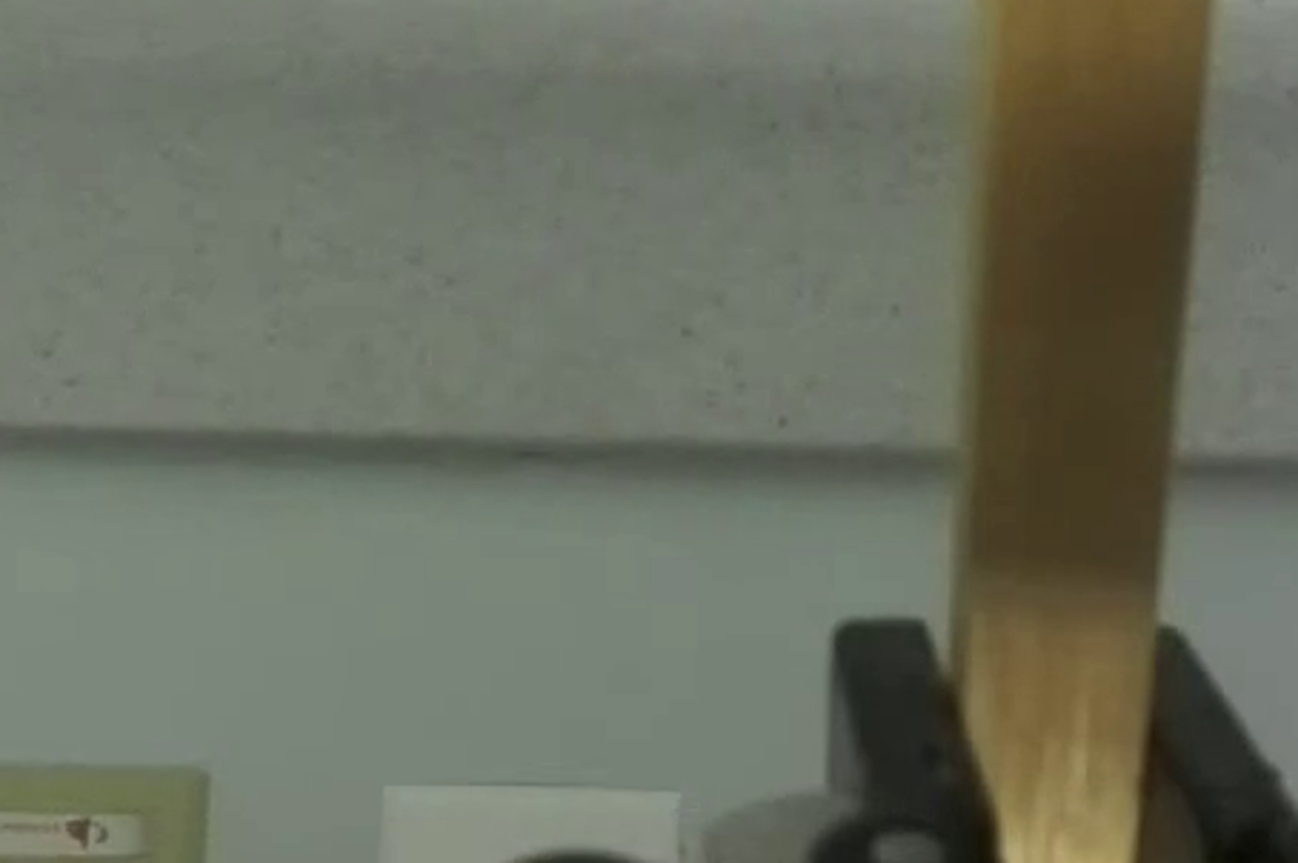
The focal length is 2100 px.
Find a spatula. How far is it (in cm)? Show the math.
Location: (1107, 35)
Opposite edges: (974, 247), (1188, 257)
Size in pixels = √((1188 − 974)² + (257 − 247)²) = 214 px
Physical size ≈ 1.3 cm
Distance from the camera = focal length × physical size ÷ size in pixels = 2100 × 1.3 ÷ 214 = 12.8 cm
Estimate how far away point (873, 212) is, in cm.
51.4
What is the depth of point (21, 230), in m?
0.512
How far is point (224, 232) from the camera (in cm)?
51.3
